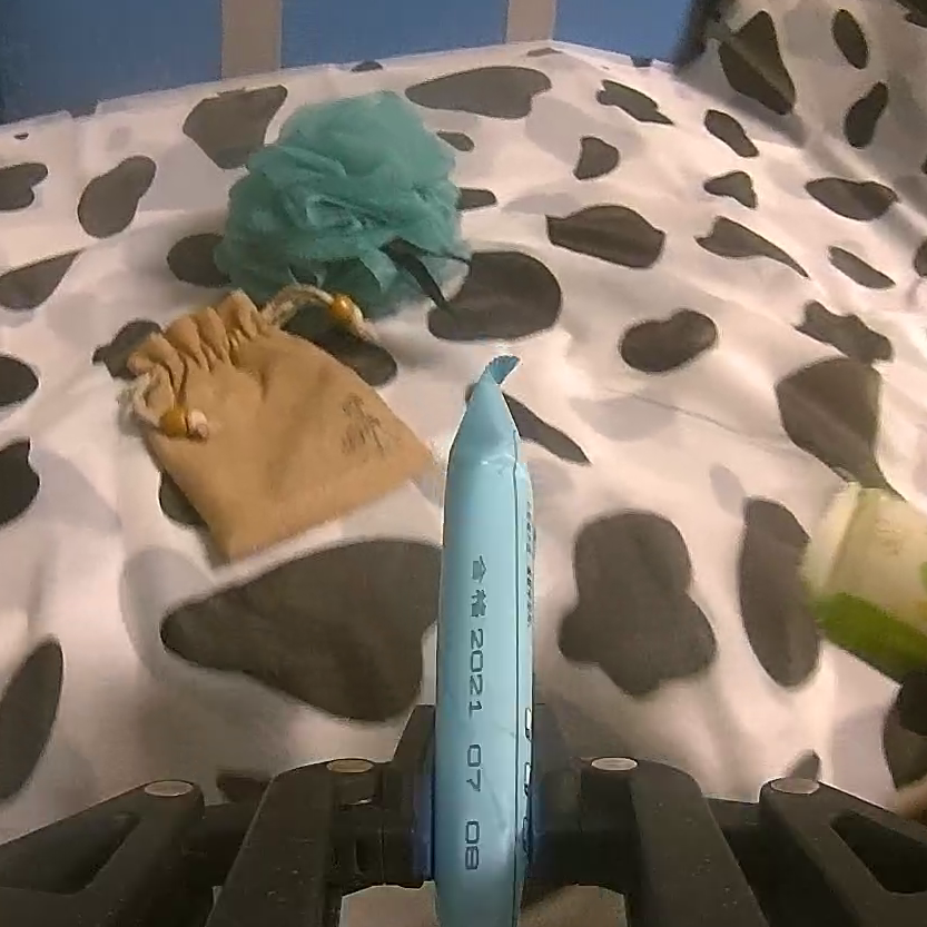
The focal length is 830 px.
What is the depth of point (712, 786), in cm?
28.9
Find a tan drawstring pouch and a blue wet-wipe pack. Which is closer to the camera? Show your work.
Tan drawstring pouch: at (254, 420), depth ≈ 33.8 cm
Blue wet-wipe pack: at (476, 807), depth ≈ 10.8 cm
Compare the depths: 10.8 < 33.8
Closer to the camera: blue wet-wipe pack
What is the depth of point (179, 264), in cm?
42.5
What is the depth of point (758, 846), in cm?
8.6
